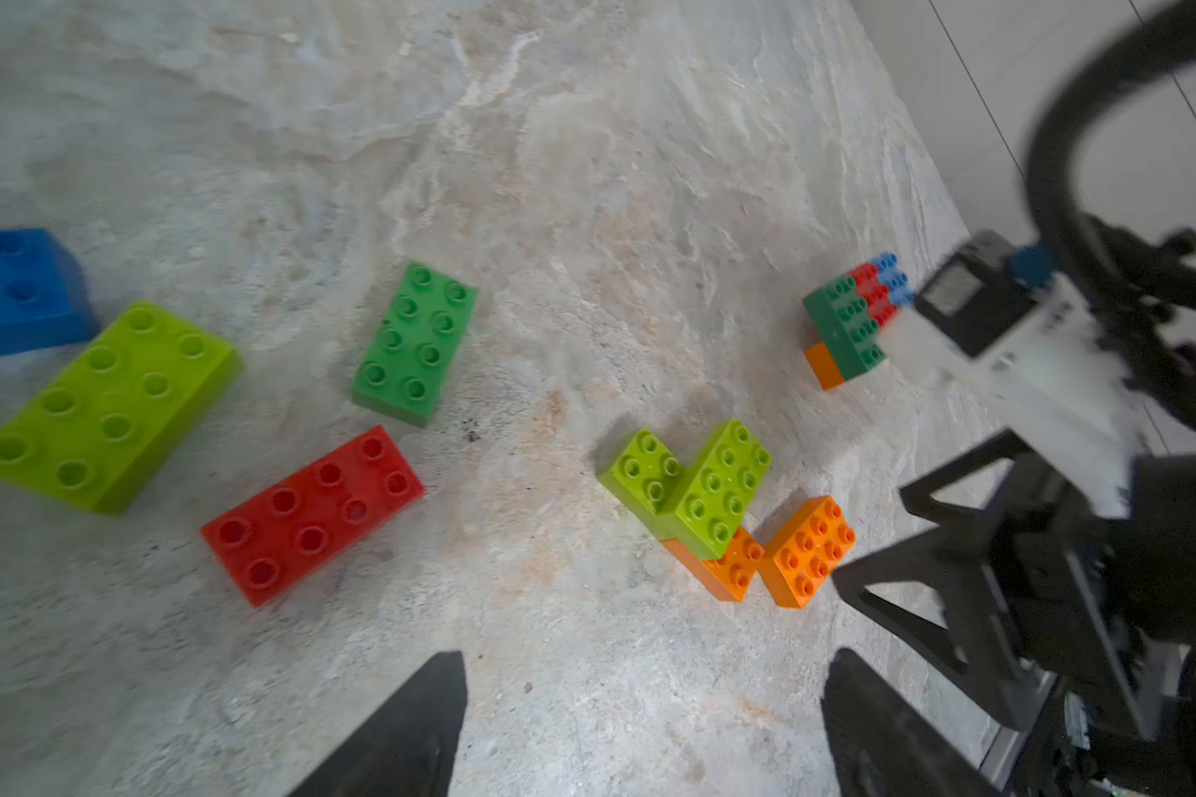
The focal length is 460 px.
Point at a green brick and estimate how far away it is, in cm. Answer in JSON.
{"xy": [416, 342], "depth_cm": 20.0}
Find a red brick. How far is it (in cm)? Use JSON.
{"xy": [313, 515], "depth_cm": 16.7}
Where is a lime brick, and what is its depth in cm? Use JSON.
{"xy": [119, 404], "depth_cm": 15.1}
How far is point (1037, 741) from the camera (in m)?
0.328
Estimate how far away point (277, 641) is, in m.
0.166
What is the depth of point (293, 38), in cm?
23.0
